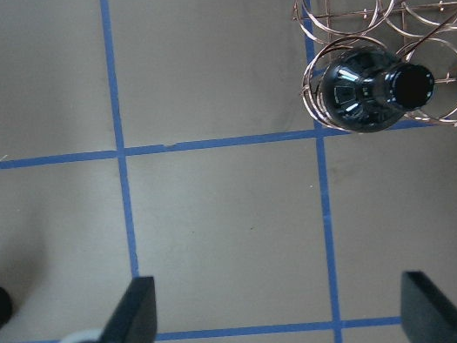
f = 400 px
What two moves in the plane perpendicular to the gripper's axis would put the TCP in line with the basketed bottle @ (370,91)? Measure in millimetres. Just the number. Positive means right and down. [74, -77]
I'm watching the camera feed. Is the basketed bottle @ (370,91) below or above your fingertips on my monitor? above
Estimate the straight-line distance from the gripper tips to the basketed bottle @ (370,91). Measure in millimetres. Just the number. 164
